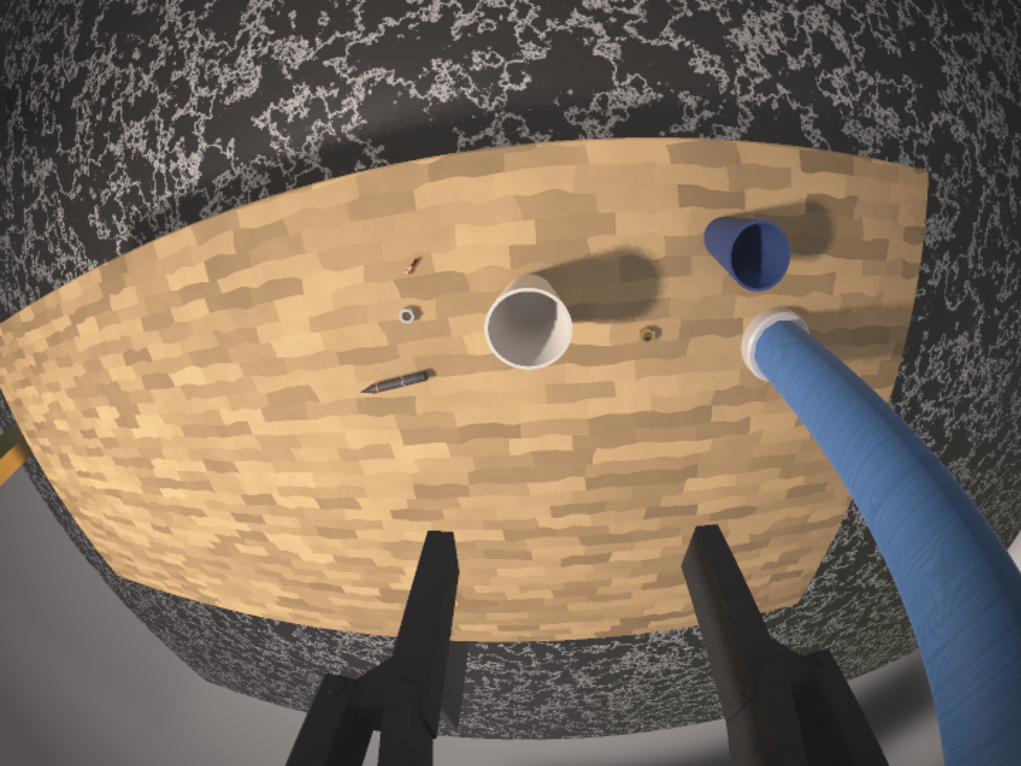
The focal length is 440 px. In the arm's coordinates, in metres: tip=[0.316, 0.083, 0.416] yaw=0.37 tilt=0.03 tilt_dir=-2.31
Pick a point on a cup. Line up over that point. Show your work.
Cup: at (528, 324)
Where the gripper would land: (547, 265)
Gap right in the image ≈ -0.020 m
Gap up in the image ≈ -0.061 m
Image right, in the arm's axes = (cos(yaw), sin(yaw)) = (cos(0.37), sin(0.37)) = (0.932, 0.362)
Image up, in the arm's axes = (-sin(yaw), cos(yaw)) = (-0.362, 0.932)
Move = gap right × image right + gap up × image up = -0.020 × (0.932, 0.362) + (-0.061) × (-0.362, 0.932) = (0.003, -0.064) m
Goal = tip + move = (0.316, 0.083) + (0.003, -0.064) = (0.319, 0.019) m
Distance to move = √(0.003² + (-0.064)²) = 0.064 m
Lined up to begin with (within 0.02 m)? 0.064 ≥ 0.02, so no
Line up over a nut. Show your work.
Nut: at (647, 339)
Where the gripper would land: (547, 265)
Gap right in the image ≈ 0.112 m
Gap up in the image ≈ -0.079 m
Image right, in the arm's axes = (cos(yaw), sin(yaw)) = (cos(0.37), sin(0.37)) = (0.932, 0.362)
Image up, in the arm's axes = (-sin(yaw), cos(yaw)) = (-0.362, 0.932)
Move = gap right × image right + gap up × image up = 0.112 × (0.932, 0.362) + (-0.079) × (-0.362, 0.932) = (0.133, -0.033) m
Goal = tip + move = (0.316, 0.083) + (0.133, -0.033) = (0.449, 0.050) m
Distance to move = √(0.133² + (-0.033)²) = 0.137 m
Lined up to begin with (within 0.02 m)? 0.137 ≥ 0.02, so no
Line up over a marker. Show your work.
Marker: at (396, 382)
Where the gripper would land: (547, 265)
Gap right in the image ≈ -0.174 m
Gap up in the image ≈ -0.132 m
Image right, in the arm's axes = (cos(yaw), sin(yaw)) = (cos(0.37), sin(0.37)) = (0.932, 0.362)
Image up, in the arm's axes = (-sin(yaw), cos(yaw)) = (-0.362, 0.932)
Move = gap right × image right + gap up × image up = -0.174 × (0.932, 0.362) + (-0.132) × (-0.362, 0.932) = (-0.114, -0.186) m
Goal = tip + move = (0.316, 0.083) + (-0.114, -0.186) = (0.202, -0.103) m
Distance to move = √((-0.114)² + (-0.186)²) = 0.218 m
Lined up to begin with (within 0.02 m)? 0.218 ≥ 0.02, so no
